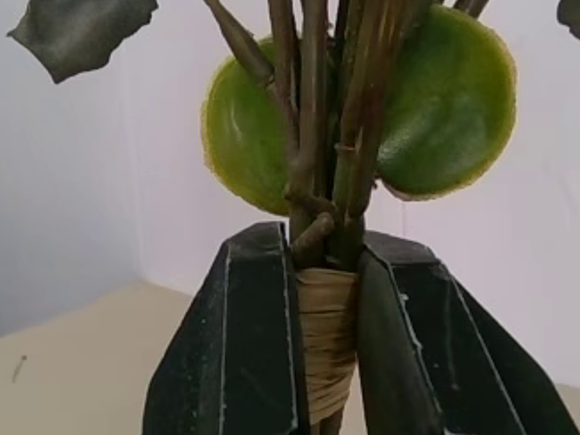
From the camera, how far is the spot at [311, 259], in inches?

3.9 in or so.

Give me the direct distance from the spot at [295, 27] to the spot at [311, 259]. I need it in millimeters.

roughly 33 mm

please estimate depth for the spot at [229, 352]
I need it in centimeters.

Close to 6.7 cm.

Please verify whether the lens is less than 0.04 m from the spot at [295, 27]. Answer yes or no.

no

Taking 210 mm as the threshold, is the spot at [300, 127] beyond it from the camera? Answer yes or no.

no

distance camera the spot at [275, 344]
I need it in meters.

The depth is 0.069 m.

